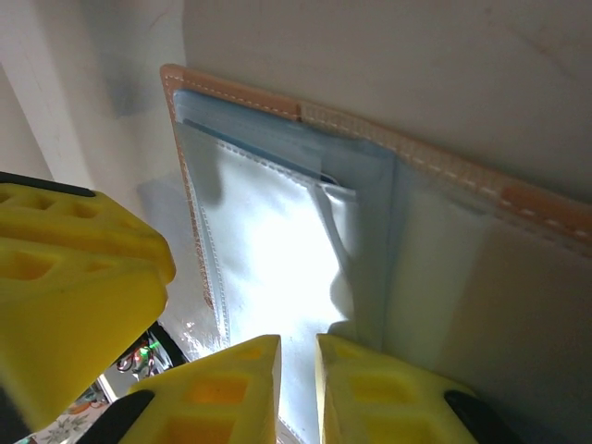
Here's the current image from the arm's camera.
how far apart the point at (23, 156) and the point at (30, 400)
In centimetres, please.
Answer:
56.7 cm.
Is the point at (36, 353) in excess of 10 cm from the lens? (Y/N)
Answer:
N.
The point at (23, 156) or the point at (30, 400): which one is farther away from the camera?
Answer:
The point at (23, 156).
